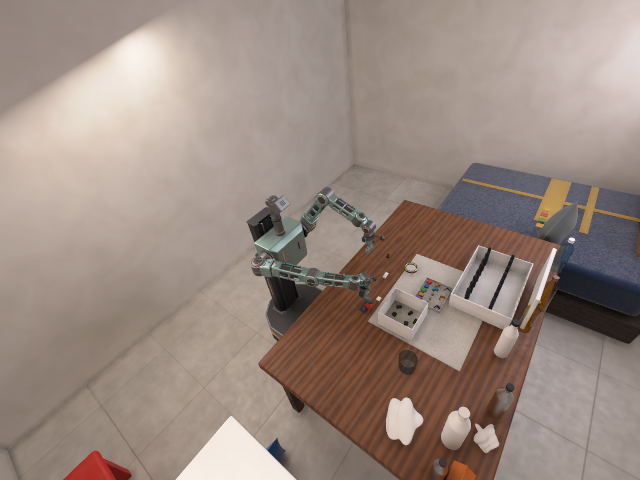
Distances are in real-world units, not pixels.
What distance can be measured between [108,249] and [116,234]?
0.132 m

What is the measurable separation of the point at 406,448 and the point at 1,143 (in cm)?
273.2

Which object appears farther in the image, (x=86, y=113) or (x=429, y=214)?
(x=429, y=214)

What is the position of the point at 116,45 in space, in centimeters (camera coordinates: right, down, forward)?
(-134.6, -128.7, 206.3)

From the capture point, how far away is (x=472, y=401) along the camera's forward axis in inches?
61.50

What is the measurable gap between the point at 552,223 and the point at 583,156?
1.246 m

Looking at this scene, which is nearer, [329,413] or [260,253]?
[329,413]

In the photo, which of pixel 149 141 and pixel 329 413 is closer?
pixel 329 413

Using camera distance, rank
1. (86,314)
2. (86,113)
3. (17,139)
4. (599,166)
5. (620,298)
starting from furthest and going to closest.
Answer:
(599,166), (86,314), (620,298), (86,113), (17,139)

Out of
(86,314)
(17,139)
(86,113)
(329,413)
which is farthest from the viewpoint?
(86,314)

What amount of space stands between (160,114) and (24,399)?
239.2 centimetres

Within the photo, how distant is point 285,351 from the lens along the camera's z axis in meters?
1.891

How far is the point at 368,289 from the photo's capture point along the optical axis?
1945mm

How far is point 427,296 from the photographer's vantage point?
2.047 m

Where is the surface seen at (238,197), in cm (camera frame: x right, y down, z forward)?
(-86.9, -45.3, 332.4)

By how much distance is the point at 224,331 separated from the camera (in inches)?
115.32

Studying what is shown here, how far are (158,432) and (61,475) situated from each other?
670 mm

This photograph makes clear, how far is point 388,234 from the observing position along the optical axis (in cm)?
254.8

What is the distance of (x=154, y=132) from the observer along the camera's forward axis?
7.988 feet

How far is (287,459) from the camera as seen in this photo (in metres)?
2.109

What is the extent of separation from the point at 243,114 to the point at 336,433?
2.837 metres

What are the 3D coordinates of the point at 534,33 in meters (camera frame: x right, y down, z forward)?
(1.890, -1.820, 2.748)

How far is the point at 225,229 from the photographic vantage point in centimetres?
333.2
